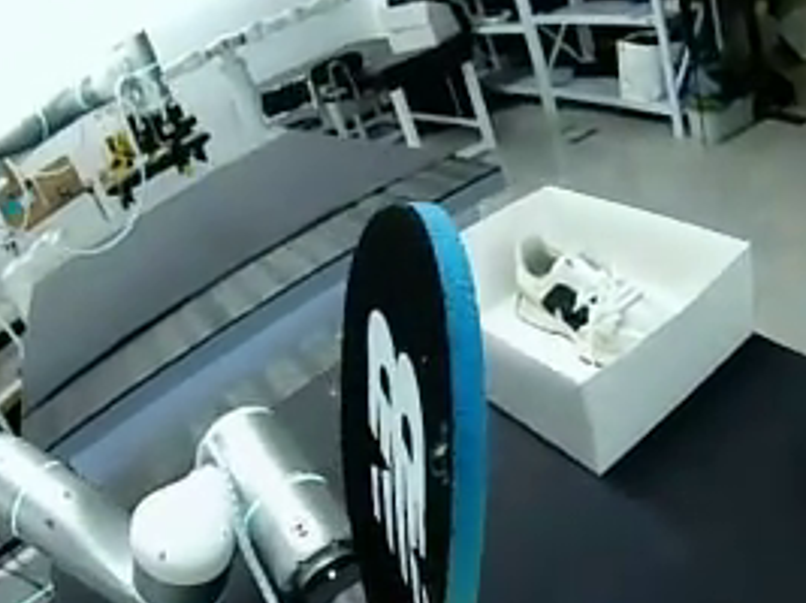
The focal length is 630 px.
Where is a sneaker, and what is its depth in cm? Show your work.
Location: (572, 296)
Edge pixels: (554, 332), (596, 263)
Span in the image = √((596 − 554)² + (332 − 263)²) = 81 px
True span ≈ 11.2 cm
Distance from the camera = focal length × true span / span in the image = 630 × 11.2 / 81 = 87.1 cm
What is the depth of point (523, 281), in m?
0.893
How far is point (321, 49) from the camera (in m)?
4.170
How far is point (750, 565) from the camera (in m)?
0.546
